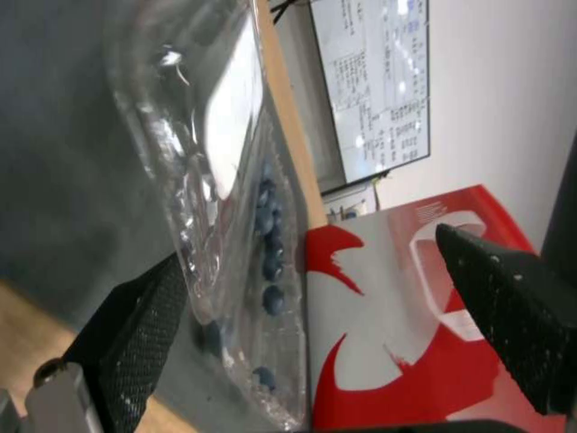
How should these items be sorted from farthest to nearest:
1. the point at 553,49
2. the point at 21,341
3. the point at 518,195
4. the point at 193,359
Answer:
the point at 518,195 → the point at 553,49 → the point at 193,359 → the point at 21,341

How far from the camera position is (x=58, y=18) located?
0.107 metres

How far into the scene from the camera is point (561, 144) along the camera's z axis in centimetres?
289.3

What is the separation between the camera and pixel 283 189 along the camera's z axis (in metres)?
0.353

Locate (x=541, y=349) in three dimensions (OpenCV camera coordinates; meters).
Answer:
(0.060, 0.023, 0.068)

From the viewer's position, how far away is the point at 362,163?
119.26 inches

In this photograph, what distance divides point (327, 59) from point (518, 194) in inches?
97.36

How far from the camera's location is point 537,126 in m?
2.806

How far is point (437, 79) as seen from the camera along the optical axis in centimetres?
258.1

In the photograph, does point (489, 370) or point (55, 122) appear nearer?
point (55, 122)

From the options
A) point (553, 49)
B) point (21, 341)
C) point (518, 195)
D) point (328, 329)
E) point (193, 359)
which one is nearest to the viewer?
point (21, 341)

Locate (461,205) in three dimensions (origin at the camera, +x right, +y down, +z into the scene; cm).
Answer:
(24.9, -1.4, 41.8)

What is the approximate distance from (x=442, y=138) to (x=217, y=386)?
320.6cm

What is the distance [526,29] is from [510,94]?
16.81 inches

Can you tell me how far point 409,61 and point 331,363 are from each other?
259.6 centimetres

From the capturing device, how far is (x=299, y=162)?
55.2 centimetres

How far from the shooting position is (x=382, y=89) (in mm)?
2616

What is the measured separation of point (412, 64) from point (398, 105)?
0.287 metres

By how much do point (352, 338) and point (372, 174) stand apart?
2871 millimetres

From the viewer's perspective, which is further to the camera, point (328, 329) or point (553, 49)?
point (553, 49)

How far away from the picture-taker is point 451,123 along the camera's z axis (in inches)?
110.16

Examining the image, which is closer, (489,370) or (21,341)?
(21,341)

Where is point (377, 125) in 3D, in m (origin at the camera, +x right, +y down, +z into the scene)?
(0.855, -0.667, 2.802)
